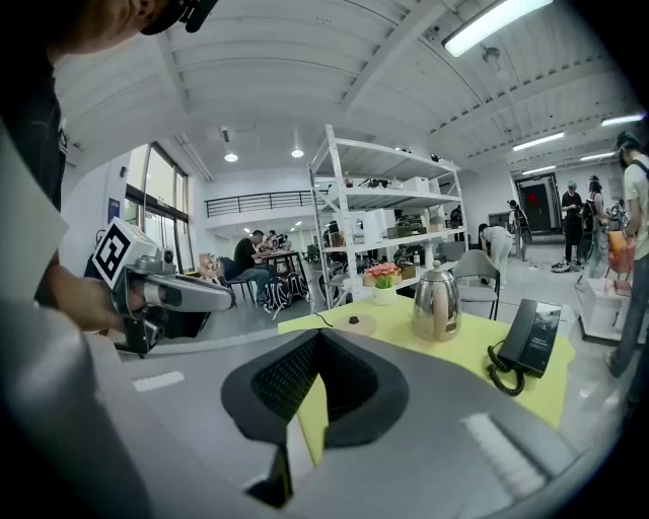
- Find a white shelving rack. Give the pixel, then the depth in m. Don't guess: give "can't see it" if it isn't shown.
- (397, 241), 1.2 metres
